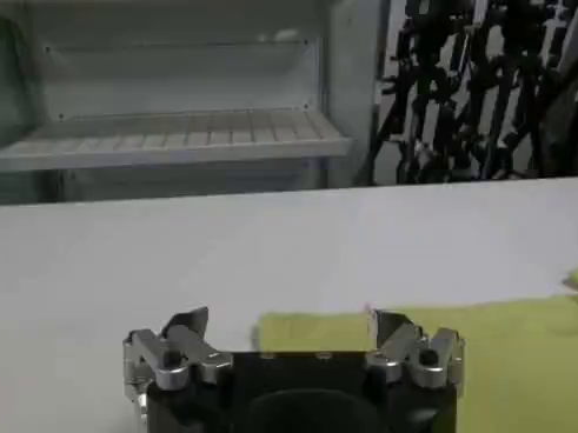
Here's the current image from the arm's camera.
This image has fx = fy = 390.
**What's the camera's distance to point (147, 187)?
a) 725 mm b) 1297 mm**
b

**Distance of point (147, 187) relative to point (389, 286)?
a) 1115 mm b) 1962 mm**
a

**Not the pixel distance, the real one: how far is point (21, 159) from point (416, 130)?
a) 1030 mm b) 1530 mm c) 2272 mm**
a

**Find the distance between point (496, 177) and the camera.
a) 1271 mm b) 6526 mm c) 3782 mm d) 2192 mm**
a

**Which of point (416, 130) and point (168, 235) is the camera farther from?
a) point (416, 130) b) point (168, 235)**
a

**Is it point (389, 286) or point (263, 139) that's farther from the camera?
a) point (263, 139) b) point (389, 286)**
a

